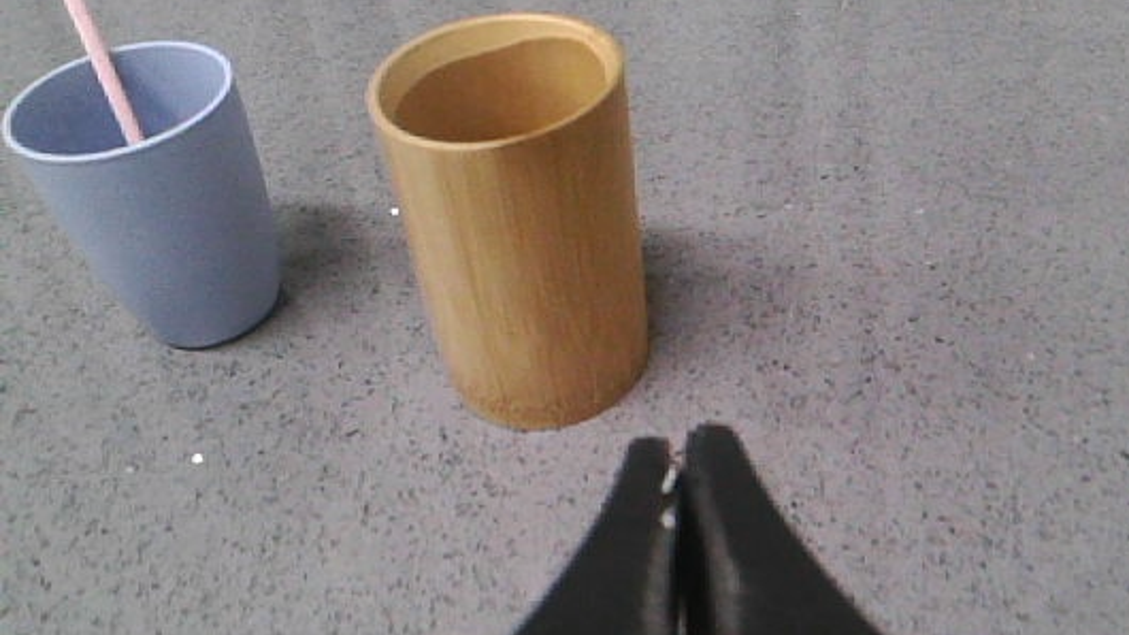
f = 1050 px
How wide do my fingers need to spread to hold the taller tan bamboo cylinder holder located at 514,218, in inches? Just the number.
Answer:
3.0
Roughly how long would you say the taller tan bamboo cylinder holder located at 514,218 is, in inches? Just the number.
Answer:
5.8
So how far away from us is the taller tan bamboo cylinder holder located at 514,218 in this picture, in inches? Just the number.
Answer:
12.4
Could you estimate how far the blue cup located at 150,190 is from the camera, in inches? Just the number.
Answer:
14.1
